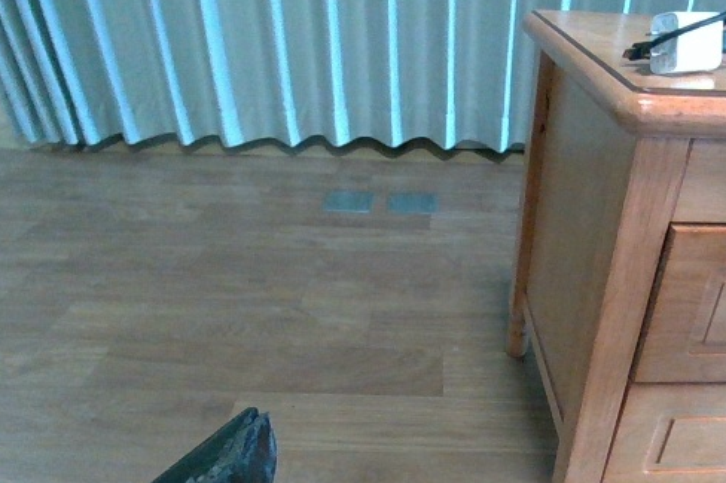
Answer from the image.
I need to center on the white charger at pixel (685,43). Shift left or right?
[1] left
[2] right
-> 2
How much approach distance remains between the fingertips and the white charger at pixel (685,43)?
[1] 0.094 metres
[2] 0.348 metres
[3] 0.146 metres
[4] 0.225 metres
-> 2
